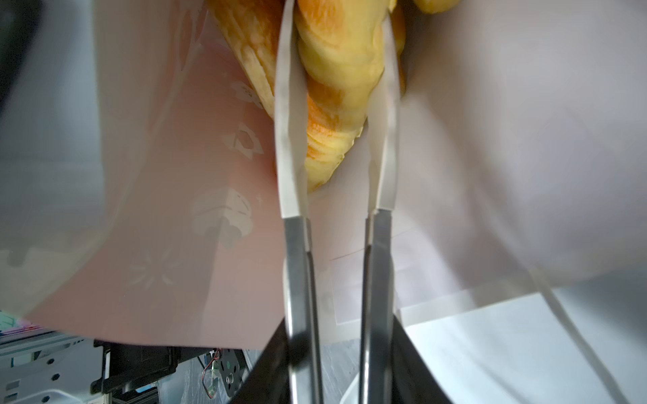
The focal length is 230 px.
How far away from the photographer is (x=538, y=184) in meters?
0.121

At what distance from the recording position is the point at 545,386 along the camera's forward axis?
0.382ft

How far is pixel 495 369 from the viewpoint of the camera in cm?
13.1

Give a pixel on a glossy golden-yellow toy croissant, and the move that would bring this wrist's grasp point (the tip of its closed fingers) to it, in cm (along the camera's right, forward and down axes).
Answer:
[335, 87], offset (0.0, 0.7, -9.6)

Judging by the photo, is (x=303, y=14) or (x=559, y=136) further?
(x=559, y=136)

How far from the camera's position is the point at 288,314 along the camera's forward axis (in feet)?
0.245

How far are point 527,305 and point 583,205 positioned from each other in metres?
0.055

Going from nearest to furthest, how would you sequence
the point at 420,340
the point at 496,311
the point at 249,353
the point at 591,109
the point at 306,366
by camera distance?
1. the point at 306,366
2. the point at 591,109
3. the point at 496,311
4. the point at 420,340
5. the point at 249,353

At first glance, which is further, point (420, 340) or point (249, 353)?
point (249, 353)

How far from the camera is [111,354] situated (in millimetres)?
288

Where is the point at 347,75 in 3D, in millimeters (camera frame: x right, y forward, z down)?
(4, 95, -47)

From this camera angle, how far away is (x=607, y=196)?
10.5 cm

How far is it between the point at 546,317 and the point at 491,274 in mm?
29

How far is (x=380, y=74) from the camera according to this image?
9.5cm

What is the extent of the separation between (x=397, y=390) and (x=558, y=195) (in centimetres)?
11.8

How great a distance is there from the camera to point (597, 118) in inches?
4.18

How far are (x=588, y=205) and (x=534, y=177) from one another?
0.024 meters

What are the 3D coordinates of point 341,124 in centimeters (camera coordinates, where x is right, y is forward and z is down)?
(0.2, 12.1, -3.5)

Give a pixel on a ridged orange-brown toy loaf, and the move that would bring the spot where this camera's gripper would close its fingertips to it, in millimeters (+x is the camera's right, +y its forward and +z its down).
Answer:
(249, 52), offset (-41, 11, -113)
